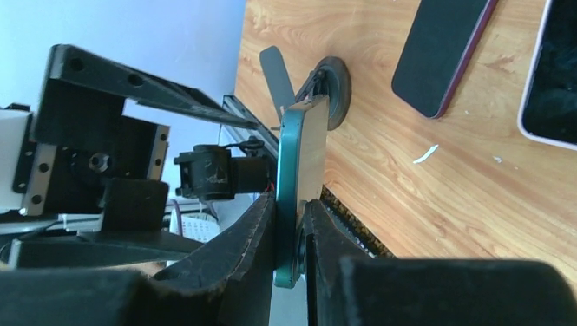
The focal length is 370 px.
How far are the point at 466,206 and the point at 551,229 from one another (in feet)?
0.219

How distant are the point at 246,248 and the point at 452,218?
26.6 cm

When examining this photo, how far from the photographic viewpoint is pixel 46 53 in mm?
703

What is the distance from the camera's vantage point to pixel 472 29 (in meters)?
0.279

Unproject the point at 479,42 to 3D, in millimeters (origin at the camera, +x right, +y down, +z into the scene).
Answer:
(150, -95, 283)

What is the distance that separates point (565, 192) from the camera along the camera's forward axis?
0.754ft

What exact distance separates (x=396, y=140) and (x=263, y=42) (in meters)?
0.392

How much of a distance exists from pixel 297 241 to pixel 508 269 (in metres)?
0.102

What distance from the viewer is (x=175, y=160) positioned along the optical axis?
22.59 inches

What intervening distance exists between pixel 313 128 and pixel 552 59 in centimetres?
18.1

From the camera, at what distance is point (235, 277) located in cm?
7.0

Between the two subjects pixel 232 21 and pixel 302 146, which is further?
pixel 232 21

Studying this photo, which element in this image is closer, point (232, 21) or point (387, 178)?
point (387, 178)

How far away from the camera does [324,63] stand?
473mm

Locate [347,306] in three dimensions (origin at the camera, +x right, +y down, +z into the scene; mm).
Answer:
(5, 13, 33)

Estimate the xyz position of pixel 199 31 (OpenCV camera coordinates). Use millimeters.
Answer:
(-187, -276, 785)

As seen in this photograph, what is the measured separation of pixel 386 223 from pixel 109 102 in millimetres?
279

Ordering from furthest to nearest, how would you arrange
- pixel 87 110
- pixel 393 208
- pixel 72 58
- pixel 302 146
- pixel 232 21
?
pixel 232 21
pixel 393 208
pixel 87 110
pixel 72 58
pixel 302 146

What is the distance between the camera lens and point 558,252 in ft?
0.772

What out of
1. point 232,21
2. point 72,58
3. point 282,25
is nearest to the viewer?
point 72,58

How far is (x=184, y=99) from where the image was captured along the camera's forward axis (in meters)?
0.243

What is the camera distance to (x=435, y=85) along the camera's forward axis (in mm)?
314

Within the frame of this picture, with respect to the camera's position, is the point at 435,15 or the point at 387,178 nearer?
the point at 435,15
